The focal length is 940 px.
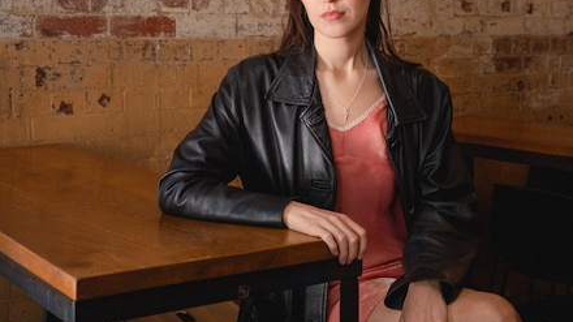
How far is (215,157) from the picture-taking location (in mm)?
2159

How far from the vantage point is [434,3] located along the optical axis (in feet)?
14.5

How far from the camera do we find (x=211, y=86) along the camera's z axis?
12.2 ft

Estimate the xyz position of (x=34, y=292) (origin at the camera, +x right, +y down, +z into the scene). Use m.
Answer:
(-0.47, 0.24, 1.75)

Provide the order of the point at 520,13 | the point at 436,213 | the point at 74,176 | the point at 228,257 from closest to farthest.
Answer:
the point at 228,257, the point at 436,213, the point at 74,176, the point at 520,13

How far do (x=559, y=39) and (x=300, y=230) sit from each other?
3.45 metres

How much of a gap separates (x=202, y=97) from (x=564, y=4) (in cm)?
225

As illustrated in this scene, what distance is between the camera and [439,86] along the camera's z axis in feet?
7.65

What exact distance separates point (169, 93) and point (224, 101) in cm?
143

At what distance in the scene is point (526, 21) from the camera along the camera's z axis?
15.7ft

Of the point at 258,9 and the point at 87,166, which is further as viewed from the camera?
the point at 258,9

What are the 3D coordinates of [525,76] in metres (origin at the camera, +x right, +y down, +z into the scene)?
(1.24, -0.44, 4.82)

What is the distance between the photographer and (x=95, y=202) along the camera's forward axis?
7.43ft

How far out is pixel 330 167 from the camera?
216cm

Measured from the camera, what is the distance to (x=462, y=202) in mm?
2243

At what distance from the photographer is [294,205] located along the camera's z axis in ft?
6.37

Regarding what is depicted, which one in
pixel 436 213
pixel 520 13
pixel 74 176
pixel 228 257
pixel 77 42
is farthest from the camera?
pixel 520 13

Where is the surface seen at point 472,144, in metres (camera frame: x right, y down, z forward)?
(0.76, -0.07, 3.82)

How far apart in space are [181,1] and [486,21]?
173cm

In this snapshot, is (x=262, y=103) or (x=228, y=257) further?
(x=262, y=103)

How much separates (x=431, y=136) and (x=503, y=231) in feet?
4.78

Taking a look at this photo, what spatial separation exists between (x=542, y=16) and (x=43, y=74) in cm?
270

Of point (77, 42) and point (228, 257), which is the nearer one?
point (228, 257)
